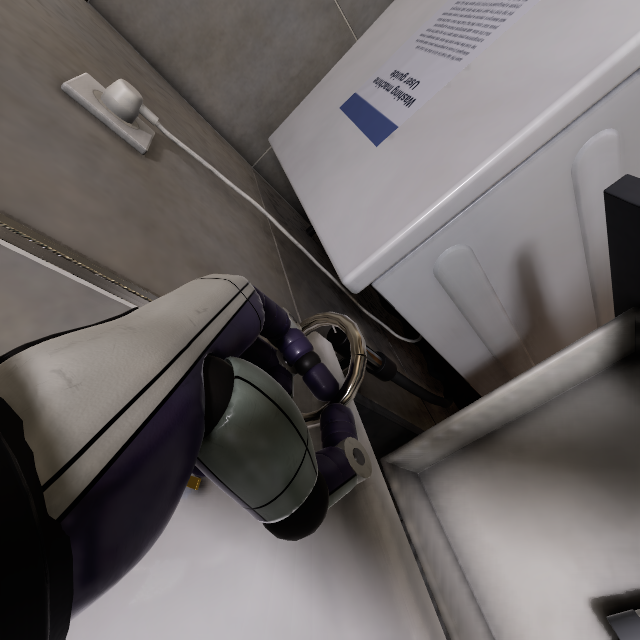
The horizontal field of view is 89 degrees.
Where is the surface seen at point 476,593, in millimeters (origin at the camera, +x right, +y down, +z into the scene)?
(159, 278, 331)

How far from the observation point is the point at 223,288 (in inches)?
4.28

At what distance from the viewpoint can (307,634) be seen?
15.3 cm

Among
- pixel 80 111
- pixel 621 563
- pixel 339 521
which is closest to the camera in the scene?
pixel 339 521

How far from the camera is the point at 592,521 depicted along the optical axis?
304mm

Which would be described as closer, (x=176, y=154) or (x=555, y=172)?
(x=555, y=172)

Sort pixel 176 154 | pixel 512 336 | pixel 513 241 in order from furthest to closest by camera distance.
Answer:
pixel 512 336, pixel 176 154, pixel 513 241

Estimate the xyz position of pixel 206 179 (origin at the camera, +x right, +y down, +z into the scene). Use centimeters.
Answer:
(-17.2, -21.3, 49.4)

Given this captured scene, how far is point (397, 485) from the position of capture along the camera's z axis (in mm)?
353

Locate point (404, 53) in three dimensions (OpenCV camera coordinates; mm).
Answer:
(135, -425, 521)

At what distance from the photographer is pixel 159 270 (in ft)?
0.837

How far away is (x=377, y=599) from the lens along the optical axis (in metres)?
0.141

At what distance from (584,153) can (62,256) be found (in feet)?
1.459

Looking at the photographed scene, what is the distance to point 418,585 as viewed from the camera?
147 millimetres

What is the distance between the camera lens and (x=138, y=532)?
0.183 ft

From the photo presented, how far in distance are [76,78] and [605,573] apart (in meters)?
0.689

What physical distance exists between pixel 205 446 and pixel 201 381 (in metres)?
0.016

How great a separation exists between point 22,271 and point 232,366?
0.181 metres

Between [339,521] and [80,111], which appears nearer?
[339,521]

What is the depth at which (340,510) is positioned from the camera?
171 millimetres

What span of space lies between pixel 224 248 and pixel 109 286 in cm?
19.1

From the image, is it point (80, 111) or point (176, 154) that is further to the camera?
point (176, 154)

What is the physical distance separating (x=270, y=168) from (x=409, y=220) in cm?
66.4
